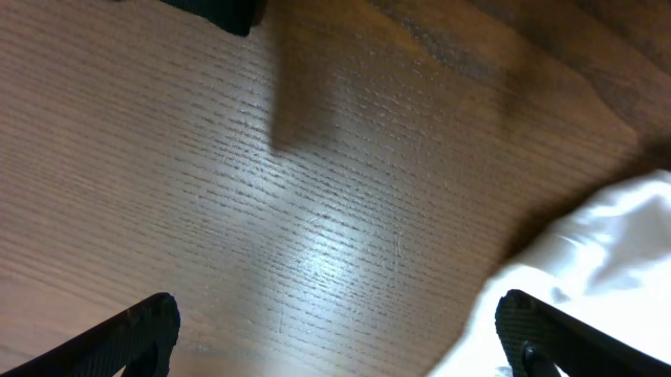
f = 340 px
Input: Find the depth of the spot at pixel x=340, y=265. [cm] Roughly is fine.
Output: 16
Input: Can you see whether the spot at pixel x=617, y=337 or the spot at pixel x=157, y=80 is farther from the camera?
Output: spot at pixel x=617, y=337
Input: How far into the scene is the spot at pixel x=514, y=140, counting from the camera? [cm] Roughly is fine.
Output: 13
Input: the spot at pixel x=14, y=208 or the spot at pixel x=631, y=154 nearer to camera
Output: spot at pixel x=631, y=154
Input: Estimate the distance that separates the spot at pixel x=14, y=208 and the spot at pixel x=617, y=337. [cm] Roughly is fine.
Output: 31
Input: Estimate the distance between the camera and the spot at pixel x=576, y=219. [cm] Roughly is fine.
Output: 14
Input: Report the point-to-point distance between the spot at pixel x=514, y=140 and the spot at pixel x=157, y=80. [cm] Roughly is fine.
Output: 14
